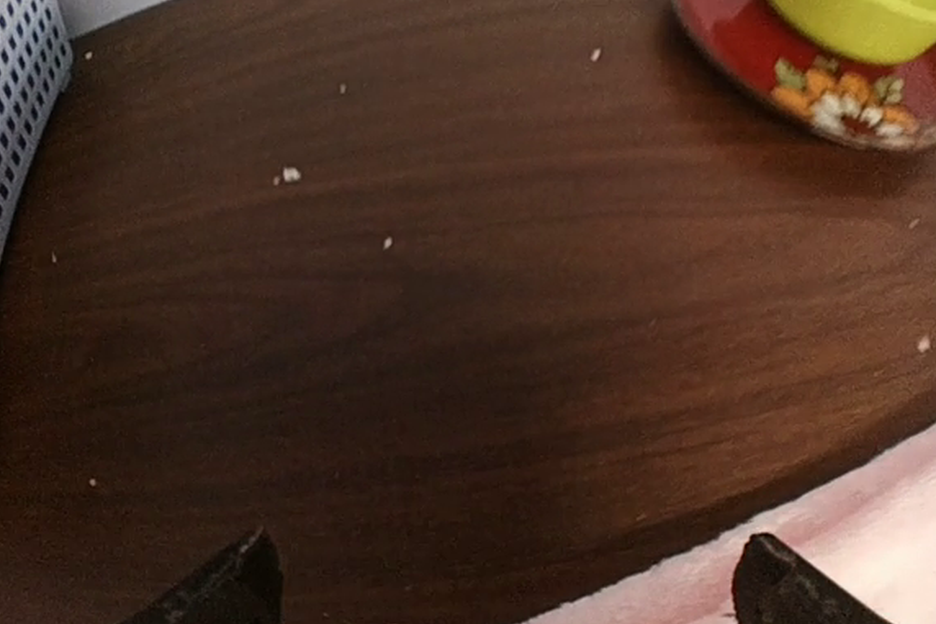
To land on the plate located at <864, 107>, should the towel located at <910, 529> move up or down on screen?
Up.

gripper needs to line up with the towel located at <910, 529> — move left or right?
Right.

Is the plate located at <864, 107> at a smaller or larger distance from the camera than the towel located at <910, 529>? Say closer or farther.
Farther.

